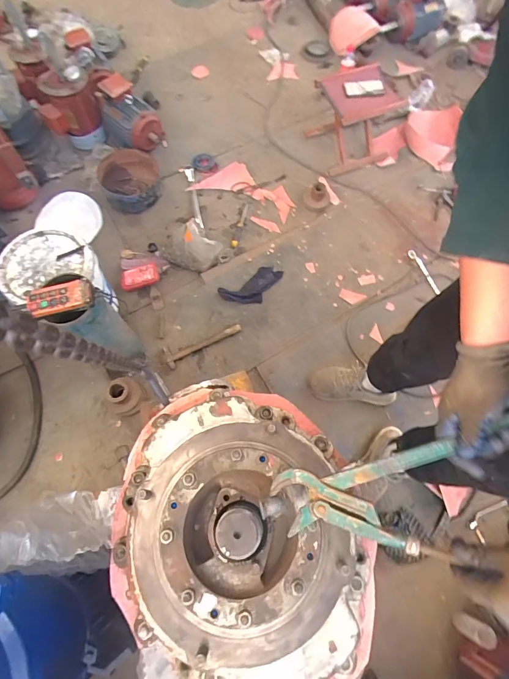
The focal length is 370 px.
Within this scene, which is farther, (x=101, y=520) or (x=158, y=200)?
(x=158, y=200)

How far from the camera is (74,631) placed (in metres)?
0.734

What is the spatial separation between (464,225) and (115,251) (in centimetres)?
134.7

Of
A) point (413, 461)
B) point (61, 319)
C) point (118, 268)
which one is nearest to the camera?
point (413, 461)

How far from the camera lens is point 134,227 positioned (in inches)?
60.65

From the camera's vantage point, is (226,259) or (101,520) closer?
(101,520)

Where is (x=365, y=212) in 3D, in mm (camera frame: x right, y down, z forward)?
(470, -537, 1582)

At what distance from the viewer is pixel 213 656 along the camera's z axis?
20.36 inches

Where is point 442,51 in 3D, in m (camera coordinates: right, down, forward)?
(0.988, -1.520, 1.970)

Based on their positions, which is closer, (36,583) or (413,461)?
(413,461)

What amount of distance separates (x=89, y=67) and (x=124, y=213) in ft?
2.427

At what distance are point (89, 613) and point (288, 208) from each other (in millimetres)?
1473

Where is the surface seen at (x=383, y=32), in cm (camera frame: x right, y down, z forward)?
(67.8, -161.4, 196.7)

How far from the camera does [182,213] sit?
156.2 cm

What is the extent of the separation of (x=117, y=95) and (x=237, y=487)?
5.462 feet

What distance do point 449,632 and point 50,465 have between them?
131.2 cm

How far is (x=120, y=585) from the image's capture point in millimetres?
634

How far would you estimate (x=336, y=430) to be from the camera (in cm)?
126.0

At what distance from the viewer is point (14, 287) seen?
1110mm

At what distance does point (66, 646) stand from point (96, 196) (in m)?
1.479

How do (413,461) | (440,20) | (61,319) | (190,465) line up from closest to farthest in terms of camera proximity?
(413,461) < (190,465) < (61,319) < (440,20)

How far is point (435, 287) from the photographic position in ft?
4.751

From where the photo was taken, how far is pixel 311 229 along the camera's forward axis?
1557mm
